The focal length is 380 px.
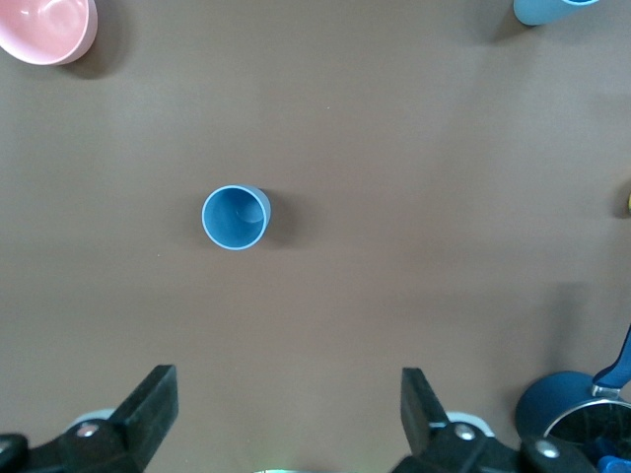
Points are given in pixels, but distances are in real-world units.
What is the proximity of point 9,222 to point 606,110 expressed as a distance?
0.89 metres

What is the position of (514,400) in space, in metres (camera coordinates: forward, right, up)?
(0.615, 0.319, -0.264)

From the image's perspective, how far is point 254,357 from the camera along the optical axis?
61.4cm

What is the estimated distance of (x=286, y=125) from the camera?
0.54m

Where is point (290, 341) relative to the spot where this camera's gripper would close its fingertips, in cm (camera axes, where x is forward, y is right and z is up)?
(44.2, -3.3, -10.5)

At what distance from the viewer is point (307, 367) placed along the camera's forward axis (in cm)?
61.4

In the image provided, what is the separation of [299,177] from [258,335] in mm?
257

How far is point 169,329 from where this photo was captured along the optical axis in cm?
61.0

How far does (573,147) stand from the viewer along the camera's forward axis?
20.78 inches

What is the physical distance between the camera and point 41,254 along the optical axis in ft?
1.94

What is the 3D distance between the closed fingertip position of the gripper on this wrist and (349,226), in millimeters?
411

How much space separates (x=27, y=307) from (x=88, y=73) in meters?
0.38

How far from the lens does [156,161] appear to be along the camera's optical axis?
21.78 inches

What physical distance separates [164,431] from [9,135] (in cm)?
61.3

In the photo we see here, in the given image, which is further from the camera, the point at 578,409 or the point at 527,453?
the point at 578,409

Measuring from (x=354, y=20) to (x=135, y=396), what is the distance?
522mm

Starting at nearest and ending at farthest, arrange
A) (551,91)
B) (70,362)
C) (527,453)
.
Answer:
(527,453), (551,91), (70,362)

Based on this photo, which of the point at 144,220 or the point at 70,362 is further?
the point at 70,362

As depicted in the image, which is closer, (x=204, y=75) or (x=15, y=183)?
(x=204, y=75)

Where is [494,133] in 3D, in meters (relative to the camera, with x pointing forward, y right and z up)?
(0.528, 0.246, 0.146)

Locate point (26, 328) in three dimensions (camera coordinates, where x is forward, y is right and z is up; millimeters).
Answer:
(618, -478, -148)

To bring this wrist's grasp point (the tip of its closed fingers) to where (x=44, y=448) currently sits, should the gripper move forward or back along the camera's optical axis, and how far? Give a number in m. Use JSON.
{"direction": "back", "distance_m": 0.058}

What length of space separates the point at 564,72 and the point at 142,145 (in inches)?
23.37

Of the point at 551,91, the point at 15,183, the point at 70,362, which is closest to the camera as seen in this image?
the point at 551,91

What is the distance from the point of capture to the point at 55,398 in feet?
2.11

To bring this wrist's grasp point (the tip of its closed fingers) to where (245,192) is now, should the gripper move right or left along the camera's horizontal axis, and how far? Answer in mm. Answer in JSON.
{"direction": "left", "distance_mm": 94}

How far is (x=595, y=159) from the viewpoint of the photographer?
0.53 metres
